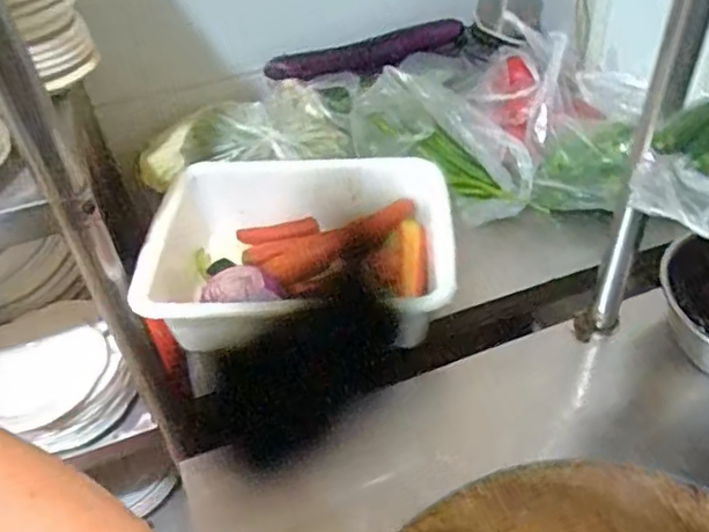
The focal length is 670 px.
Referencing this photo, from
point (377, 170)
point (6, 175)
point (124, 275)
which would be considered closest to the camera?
point (6, 175)

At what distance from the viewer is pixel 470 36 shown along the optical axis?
1151mm

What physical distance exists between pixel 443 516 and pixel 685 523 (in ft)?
0.626

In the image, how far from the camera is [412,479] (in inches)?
28.92

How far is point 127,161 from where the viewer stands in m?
1.064

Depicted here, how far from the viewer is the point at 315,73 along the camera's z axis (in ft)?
3.682

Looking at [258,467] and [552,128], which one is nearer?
[258,467]

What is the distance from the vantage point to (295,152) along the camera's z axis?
41.75 inches

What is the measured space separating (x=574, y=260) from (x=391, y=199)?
0.896ft

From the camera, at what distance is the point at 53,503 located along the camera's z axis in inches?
12.88

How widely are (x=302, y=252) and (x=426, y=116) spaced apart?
0.924ft

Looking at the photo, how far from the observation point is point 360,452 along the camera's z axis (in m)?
0.748

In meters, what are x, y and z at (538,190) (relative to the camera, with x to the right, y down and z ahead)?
(0.276, -0.114, 0.994)

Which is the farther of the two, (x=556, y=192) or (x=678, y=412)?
(x=556, y=192)

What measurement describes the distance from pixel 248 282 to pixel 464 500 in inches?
16.56

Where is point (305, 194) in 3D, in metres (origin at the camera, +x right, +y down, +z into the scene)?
(-0.070, -0.103, 0.967)

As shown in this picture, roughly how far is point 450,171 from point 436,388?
0.375 metres

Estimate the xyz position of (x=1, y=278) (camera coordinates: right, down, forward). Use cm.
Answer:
(-51.7, 1.8, 99.9)

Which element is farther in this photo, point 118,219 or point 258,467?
point 118,219

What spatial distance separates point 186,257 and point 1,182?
0.295m

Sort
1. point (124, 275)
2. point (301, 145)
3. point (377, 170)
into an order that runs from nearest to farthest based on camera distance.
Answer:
point (124, 275)
point (377, 170)
point (301, 145)

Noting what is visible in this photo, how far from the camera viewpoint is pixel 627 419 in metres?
0.917

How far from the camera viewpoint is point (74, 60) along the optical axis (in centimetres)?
80.9
